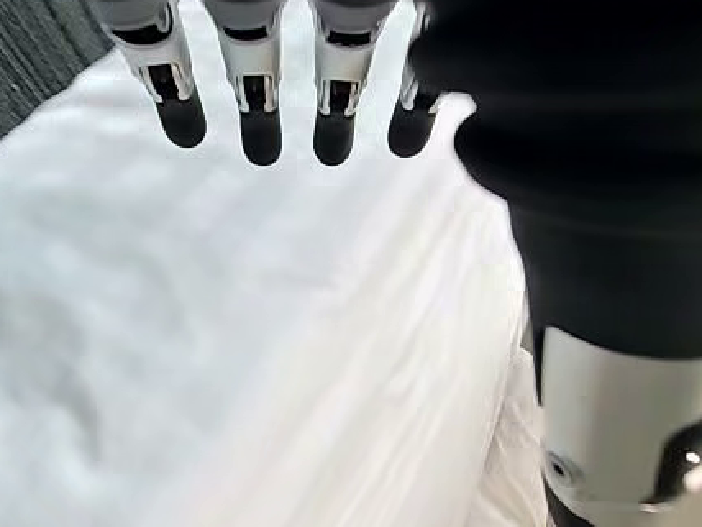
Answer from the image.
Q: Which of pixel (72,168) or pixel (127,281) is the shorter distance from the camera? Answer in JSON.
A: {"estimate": "pixel (127,281)"}
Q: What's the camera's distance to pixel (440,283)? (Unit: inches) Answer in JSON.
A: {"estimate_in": 16.1}
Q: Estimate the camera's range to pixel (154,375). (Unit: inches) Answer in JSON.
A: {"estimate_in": 9.1}
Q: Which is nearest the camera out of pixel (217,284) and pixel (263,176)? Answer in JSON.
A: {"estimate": "pixel (217,284)"}
